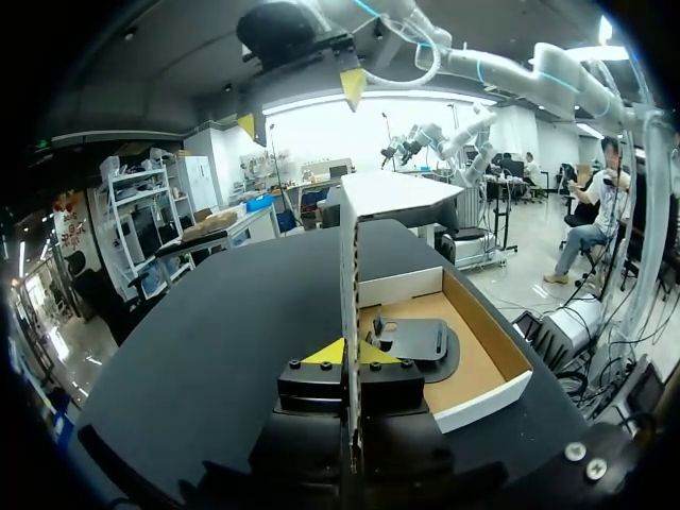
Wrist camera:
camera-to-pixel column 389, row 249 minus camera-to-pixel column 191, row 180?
-243.6 cm

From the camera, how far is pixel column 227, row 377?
21.8 cm

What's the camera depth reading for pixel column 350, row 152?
435.8 cm

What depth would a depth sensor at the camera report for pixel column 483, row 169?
146.0 cm

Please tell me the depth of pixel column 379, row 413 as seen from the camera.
6.5 cm

